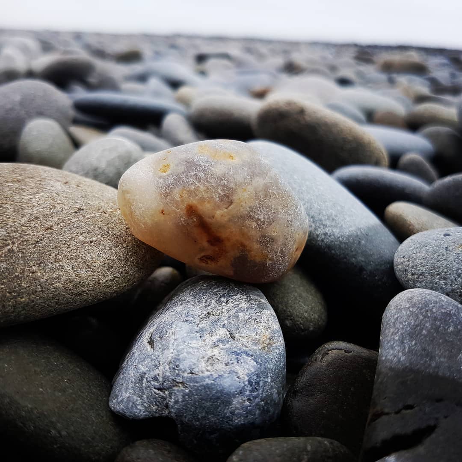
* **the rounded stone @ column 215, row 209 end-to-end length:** 2.1 inches
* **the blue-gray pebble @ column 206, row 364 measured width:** 1.8 inches
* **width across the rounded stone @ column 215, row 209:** 1.4 inches
